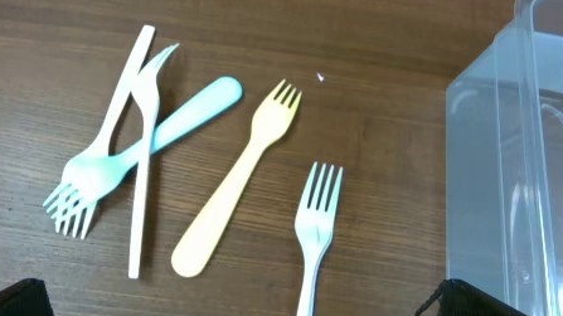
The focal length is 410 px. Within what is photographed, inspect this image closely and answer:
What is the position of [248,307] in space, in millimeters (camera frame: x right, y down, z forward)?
(-21, 96, 261)

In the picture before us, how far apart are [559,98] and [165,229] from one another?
12.83 inches

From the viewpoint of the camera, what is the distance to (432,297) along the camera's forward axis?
0.926 feet

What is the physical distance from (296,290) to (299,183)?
0.07m

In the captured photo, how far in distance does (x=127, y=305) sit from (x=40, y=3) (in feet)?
0.79

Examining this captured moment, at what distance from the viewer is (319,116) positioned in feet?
1.03

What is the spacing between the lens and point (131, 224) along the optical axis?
264 mm

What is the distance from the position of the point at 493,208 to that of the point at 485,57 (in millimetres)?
105

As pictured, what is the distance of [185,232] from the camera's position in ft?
0.88

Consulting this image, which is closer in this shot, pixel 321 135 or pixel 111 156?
pixel 111 156

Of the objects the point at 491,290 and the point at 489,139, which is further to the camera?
the point at 489,139

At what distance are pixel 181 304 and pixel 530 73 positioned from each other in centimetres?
24.4

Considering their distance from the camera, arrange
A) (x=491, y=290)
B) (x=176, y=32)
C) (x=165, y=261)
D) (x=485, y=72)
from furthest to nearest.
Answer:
(x=176, y=32) > (x=485, y=72) > (x=165, y=261) > (x=491, y=290)

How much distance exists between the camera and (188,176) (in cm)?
28.1

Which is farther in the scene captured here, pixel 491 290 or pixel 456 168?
pixel 456 168

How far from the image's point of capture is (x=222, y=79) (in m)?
0.30

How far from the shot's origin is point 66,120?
0.913 ft

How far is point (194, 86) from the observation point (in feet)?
1.00

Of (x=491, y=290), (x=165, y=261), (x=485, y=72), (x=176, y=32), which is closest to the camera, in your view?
(x=491, y=290)

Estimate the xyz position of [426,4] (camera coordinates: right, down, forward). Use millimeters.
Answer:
(125, -134, 365)

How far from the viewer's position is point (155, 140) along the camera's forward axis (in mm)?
277

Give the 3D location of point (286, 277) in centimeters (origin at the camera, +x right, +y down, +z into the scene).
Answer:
(0.3, 7.9, 27.1)

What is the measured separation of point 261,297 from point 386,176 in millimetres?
125
